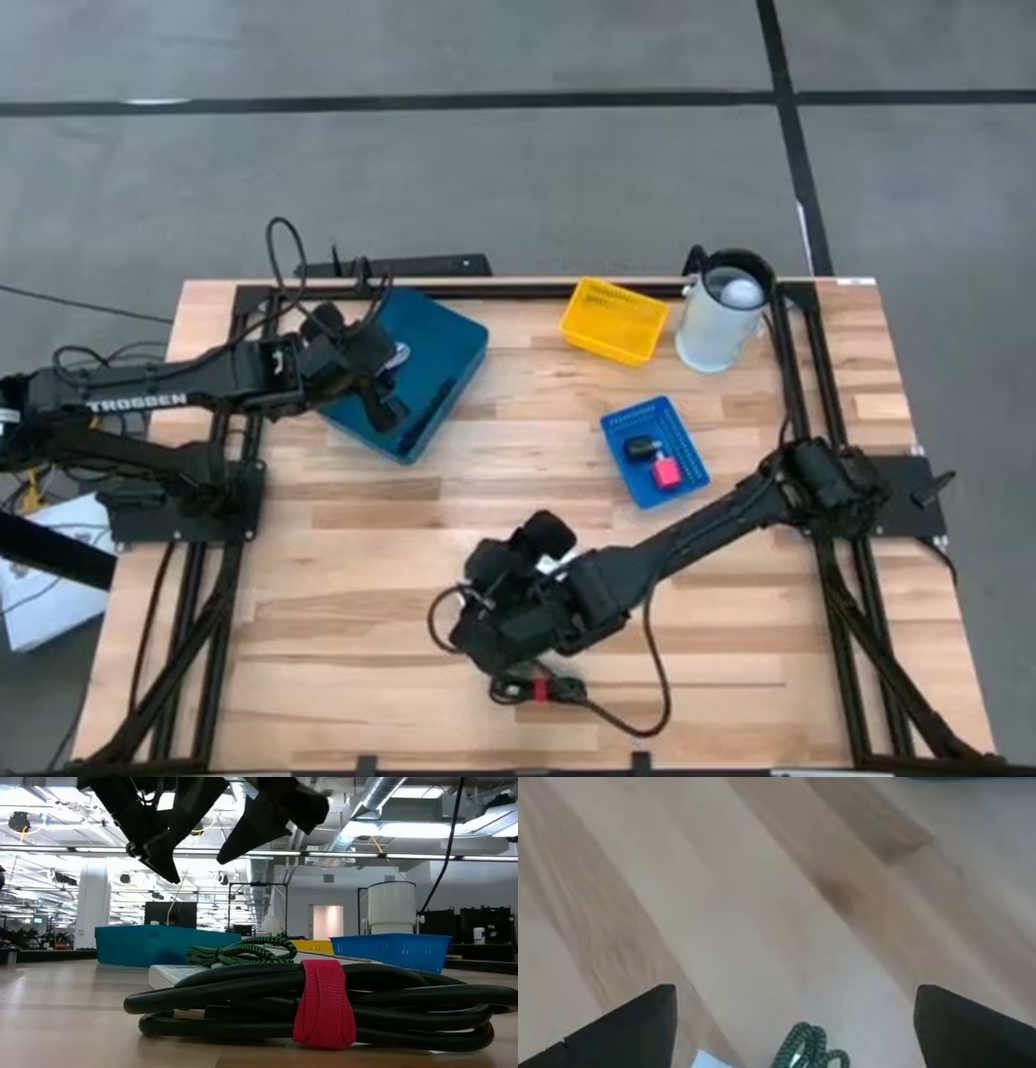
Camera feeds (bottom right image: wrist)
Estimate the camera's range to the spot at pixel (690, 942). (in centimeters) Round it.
25 centimeters

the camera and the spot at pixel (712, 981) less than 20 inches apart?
yes

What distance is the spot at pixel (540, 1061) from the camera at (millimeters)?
66 millimeters

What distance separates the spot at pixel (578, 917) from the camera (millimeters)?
253 millimeters

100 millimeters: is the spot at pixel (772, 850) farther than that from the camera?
yes

